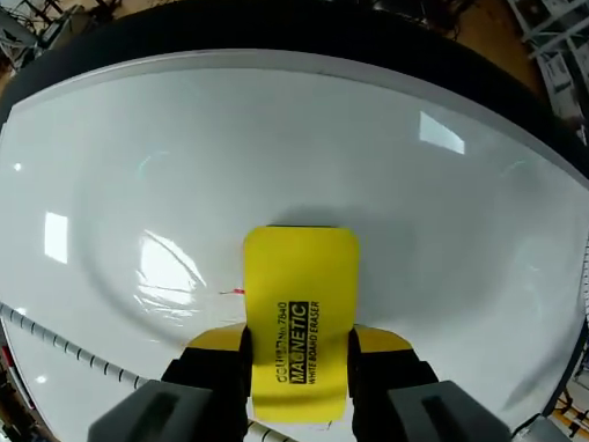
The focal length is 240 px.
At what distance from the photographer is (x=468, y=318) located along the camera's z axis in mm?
130

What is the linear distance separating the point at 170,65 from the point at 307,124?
0.104 metres

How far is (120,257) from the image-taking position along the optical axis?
0.125m

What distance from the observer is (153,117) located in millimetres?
124

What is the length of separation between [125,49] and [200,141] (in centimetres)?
12.6

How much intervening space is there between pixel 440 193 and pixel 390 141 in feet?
0.144

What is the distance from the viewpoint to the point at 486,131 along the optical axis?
12.8cm

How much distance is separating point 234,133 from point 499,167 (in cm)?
18.3

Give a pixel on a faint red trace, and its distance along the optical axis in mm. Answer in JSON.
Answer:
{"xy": [234, 291], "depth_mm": 127}

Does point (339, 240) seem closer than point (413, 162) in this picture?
Yes

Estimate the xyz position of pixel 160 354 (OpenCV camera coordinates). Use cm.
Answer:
(-8.9, 8.8, 12.6)

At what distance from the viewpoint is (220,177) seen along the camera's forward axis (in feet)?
0.413

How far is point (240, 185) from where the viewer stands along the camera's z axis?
126mm

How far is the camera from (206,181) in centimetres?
12.6

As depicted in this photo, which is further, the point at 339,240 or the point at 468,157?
the point at 468,157

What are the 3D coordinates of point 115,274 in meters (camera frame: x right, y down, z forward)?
(-0.117, 0.035, 0.125)

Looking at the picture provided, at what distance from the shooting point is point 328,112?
0.414ft
